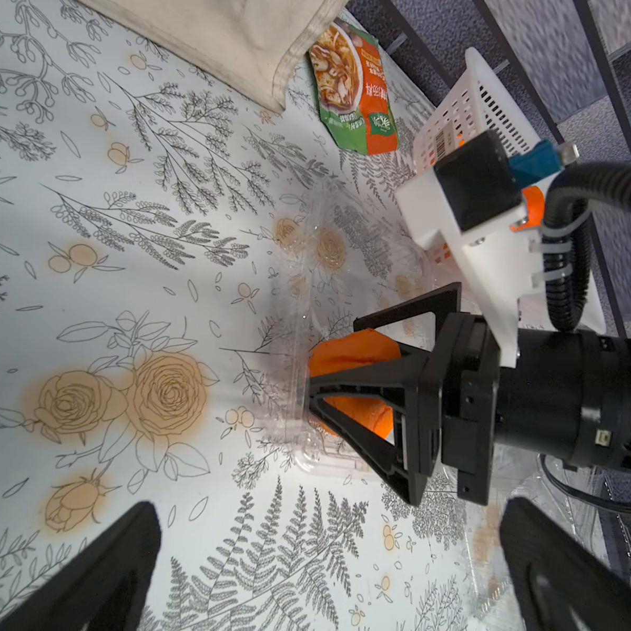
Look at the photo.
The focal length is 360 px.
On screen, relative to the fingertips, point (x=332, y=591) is lower.
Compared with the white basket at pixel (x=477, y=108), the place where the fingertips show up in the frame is lower.
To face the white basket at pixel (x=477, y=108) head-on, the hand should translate 14.5 cm to the right and 9.9 cm up.
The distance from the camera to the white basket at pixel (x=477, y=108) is 34.0 cm.
